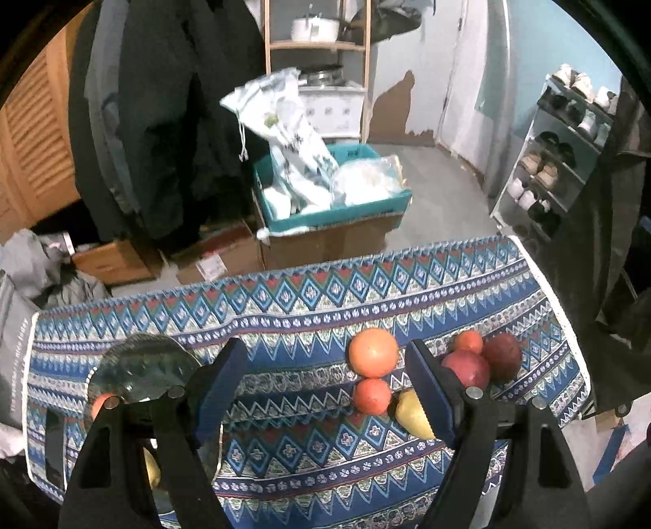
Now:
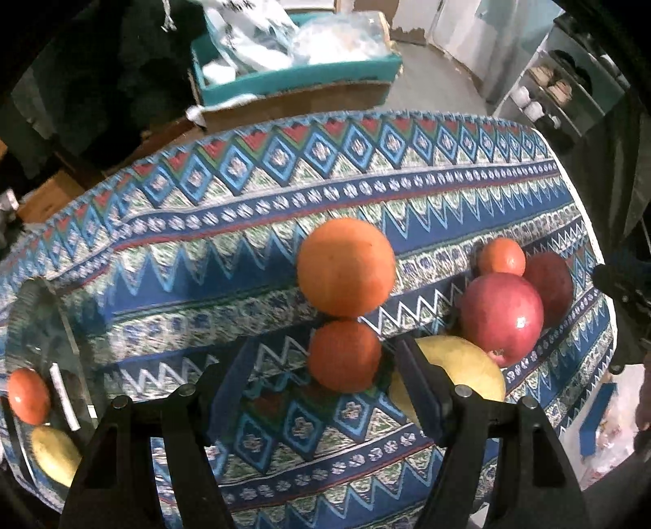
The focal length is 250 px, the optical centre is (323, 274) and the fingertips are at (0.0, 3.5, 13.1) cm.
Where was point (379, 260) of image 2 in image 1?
[390, 349]
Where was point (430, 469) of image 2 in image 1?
[425, 471]
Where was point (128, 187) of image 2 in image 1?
[240, 294]
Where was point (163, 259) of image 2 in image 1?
[270, 343]
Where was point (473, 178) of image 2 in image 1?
[454, 291]
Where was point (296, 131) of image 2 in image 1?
[344, 272]
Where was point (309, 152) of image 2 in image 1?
[352, 286]
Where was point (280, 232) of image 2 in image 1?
[337, 333]
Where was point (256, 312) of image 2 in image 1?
[324, 375]
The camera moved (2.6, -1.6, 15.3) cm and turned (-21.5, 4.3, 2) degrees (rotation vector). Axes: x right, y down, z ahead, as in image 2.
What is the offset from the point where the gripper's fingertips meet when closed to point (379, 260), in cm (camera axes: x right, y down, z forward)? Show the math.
Match in image 1: (390, 349)
Lens distortion: too large to triangulate
Depth ≈ 13.6 cm
Right of the camera = (x − centre x) × depth ÷ focal length = (379 − 323) × 13.6 ÷ 250 = 3.0 cm
Down from the camera = (y − centre y) × depth ÷ focal length = (260 − 274) × 13.6 ÷ 250 = -0.8 cm
From the fingertips = (right, down, depth) − fingertips = (3.0, -0.8, 13.6) − (0.0, 3.5, 13.1) = (3.0, -4.3, 0.5) cm
Between the fingers? no
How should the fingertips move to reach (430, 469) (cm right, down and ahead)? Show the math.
Match in image 1: (425, 471)
Lens distortion: too large to triangulate
Depth ≈ 13.8 cm
Right of the camera ≈ 8.4 cm
Down from the camera ≈ 15.3 cm
From the fingertips = (right, down, depth) − fingertips = (8.4, 15.3, 13.8) − (0.0, 3.5, 13.1) = (8.4, 11.8, 0.7) cm
Between the fingers? no
